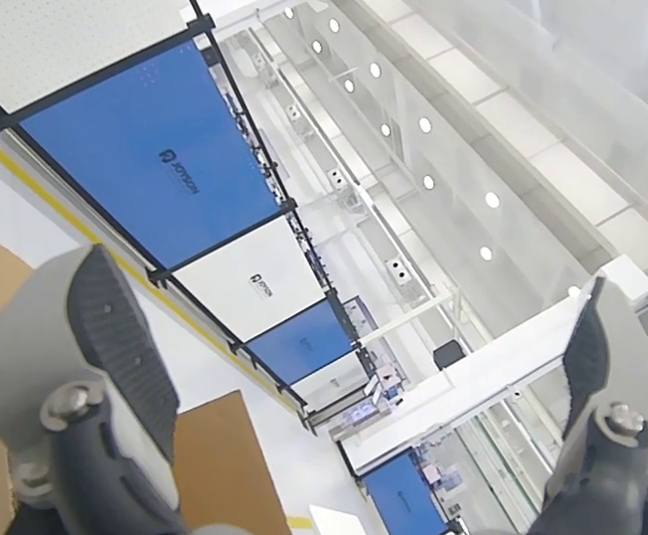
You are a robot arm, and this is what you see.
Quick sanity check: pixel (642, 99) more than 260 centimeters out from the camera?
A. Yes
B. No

A.

